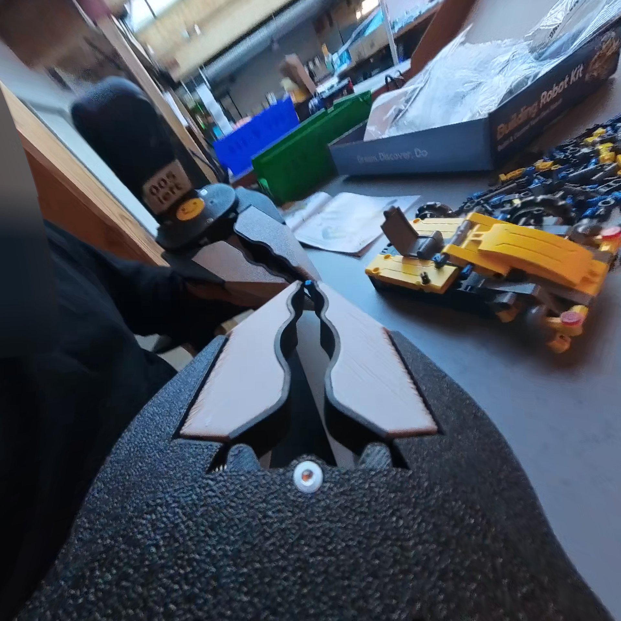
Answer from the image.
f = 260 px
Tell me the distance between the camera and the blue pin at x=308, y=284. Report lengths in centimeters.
About 13.7 centimeters
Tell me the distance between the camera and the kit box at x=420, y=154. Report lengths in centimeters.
About 35.0 centimeters
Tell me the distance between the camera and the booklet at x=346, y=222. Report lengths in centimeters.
About 38.8 centimeters
